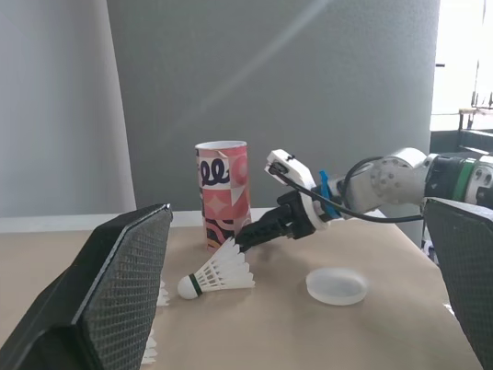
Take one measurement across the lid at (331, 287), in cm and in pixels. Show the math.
Actual span ≈ 6.8 cm
Edges: (306, 287), (367, 287)
Span in pixels = 367 − 306 = 61 px
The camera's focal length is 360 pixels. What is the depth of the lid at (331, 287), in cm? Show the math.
Distance = focal length × actual span / span in pixels = 360 × 6.8 / 61 = 40.1 cm
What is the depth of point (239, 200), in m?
0.477
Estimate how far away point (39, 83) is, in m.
0.834
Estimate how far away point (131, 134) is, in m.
0.929
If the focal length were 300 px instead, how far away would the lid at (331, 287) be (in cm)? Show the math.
Distance = focal length × actual span / span in pixels = 300 × 6.8 / 61 = 33.4 cm
